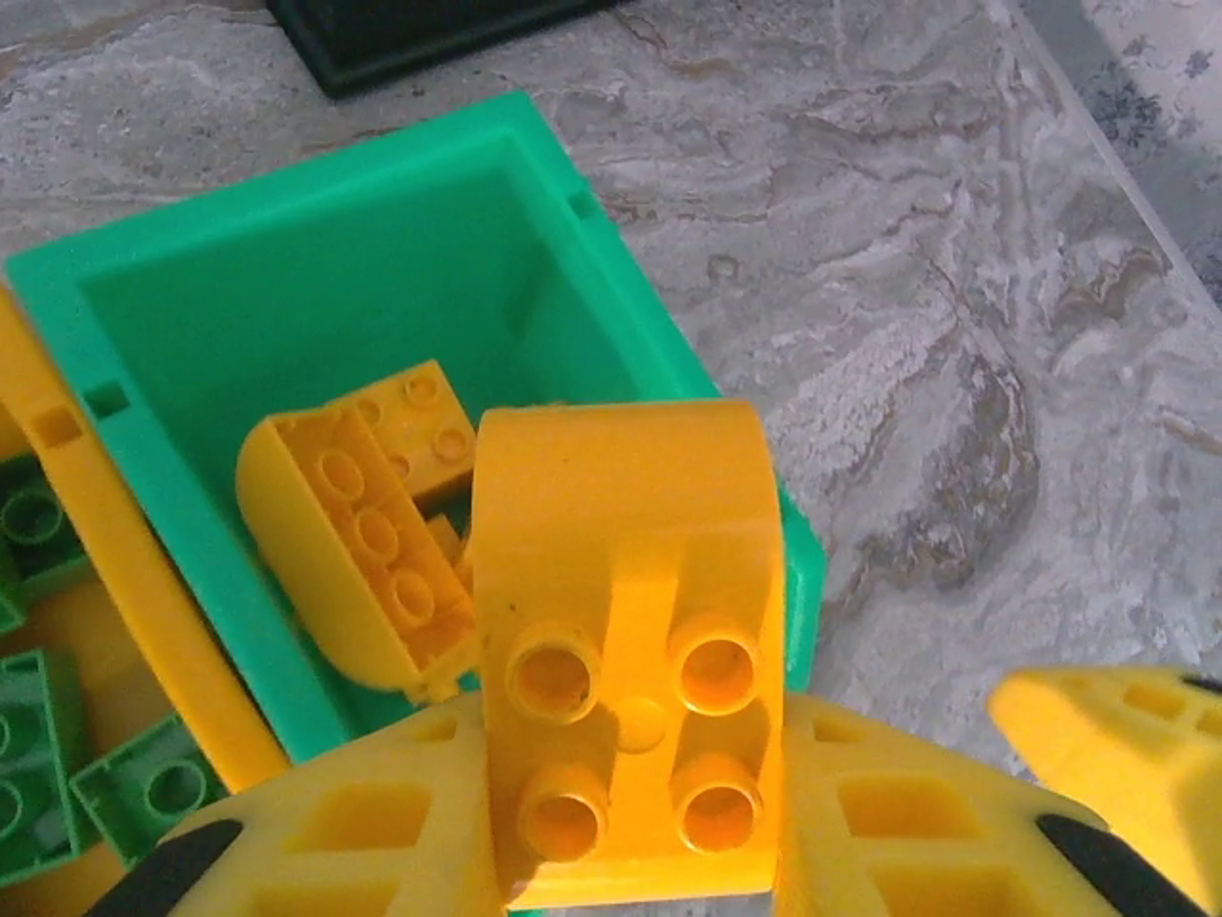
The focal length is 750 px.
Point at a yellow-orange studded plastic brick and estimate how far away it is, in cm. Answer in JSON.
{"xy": [625, 524], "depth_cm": 7.6}
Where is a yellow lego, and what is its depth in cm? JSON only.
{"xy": [417, 421], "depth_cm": 19.6}
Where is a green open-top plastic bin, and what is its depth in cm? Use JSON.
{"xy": [451, 239], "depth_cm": 20.4}
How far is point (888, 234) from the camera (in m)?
0.318
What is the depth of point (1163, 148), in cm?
42.6
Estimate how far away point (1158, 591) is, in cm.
31.4
